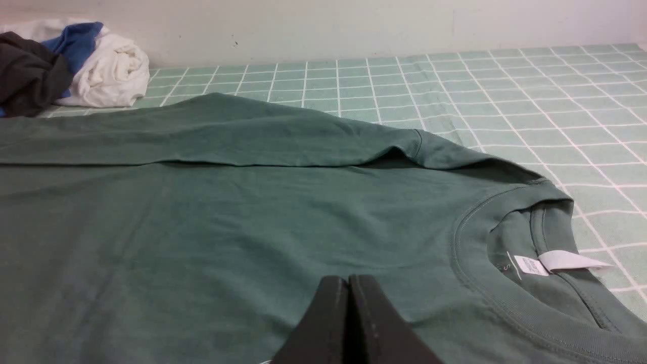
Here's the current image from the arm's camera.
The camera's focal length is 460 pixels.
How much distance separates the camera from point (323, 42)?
732 mm
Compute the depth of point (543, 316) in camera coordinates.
291 mm
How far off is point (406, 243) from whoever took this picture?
364 mm
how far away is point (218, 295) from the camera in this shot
328 mm
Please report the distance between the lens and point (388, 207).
406 mm
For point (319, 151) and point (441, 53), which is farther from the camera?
Point (441, 53)
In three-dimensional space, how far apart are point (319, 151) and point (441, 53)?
356 mm
